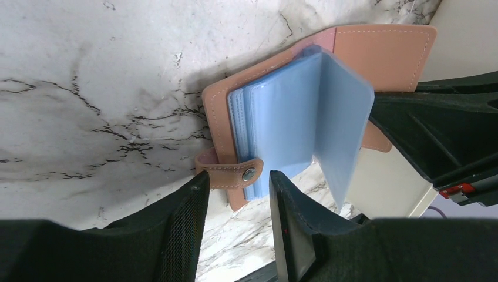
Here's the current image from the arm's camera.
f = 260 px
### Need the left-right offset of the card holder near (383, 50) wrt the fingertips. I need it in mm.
92 to the right

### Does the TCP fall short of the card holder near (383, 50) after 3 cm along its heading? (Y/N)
Y

